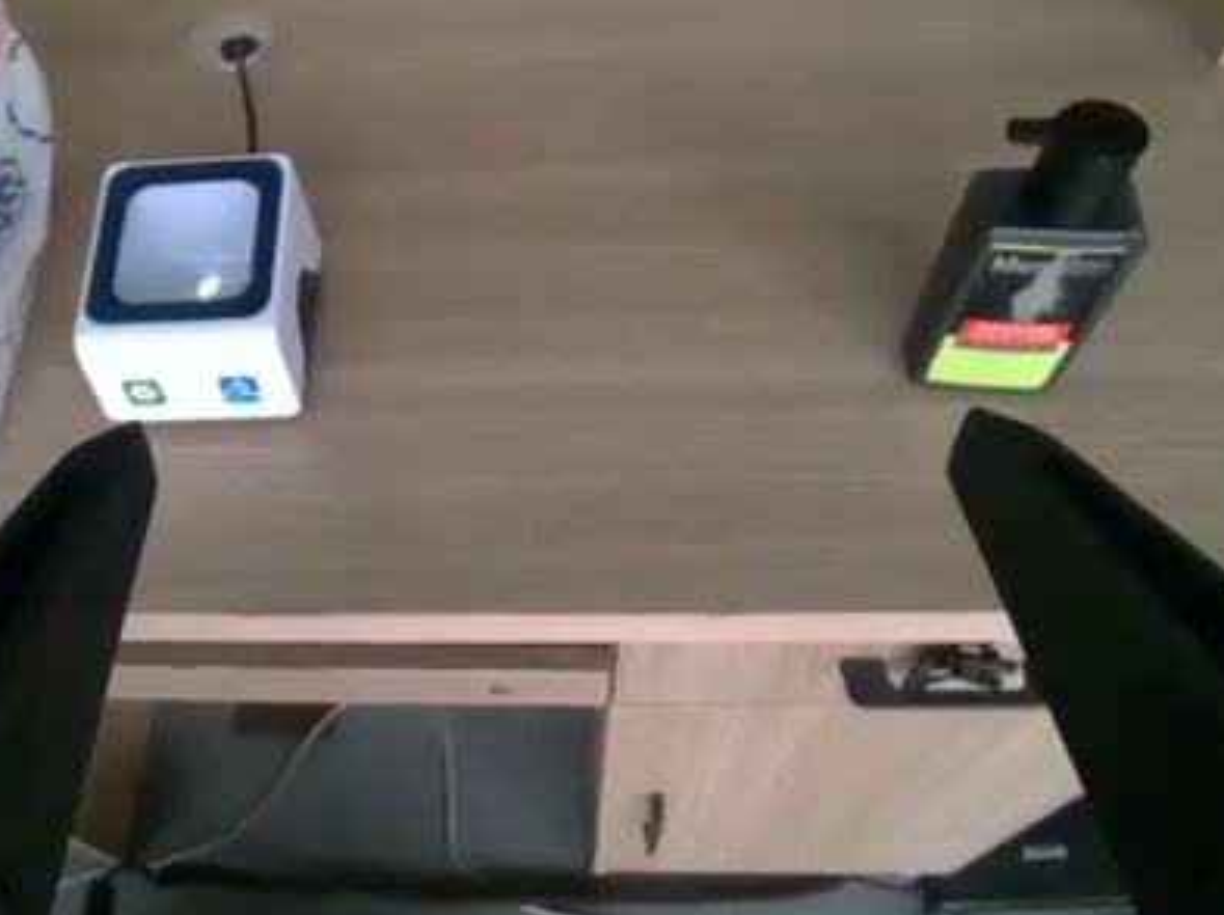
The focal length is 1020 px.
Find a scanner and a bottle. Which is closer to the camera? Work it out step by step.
Scanner: at (200, 284), depth ≈ 45.3 cm
Bottle: at (1029, 259), depth ≈ 39.1 cm
Comparison: 39.1 < 45.3
Closer to the camera: bottle
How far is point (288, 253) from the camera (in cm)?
46.5
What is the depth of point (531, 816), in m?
1.074
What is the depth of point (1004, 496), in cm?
11.2
